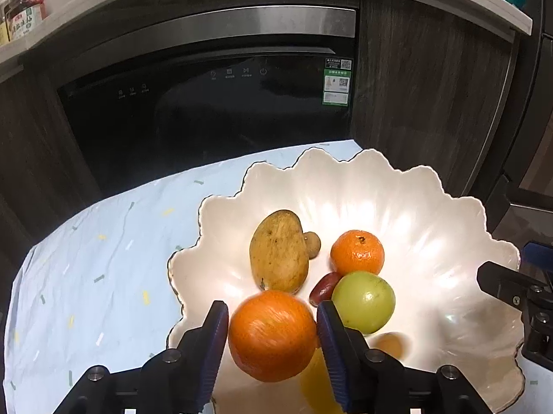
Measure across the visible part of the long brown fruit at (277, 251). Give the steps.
Physical size ~ 4.8 cm
Edge pixels: (249, 251), (307, 251)
Size in the image = 307 - 249 = 58 px
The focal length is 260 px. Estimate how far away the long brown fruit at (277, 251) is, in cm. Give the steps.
Distance = focal length * physical size / size in the image = 260 * 4.8 / 58 = 21.5 cm
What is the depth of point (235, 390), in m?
0.140
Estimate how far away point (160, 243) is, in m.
0.266
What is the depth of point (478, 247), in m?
0.189
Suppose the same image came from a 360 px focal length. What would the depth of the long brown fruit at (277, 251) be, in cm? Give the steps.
Distance = focal length * physical size / size in the image = 360 * 4.8 / 58 = 29.8 cm
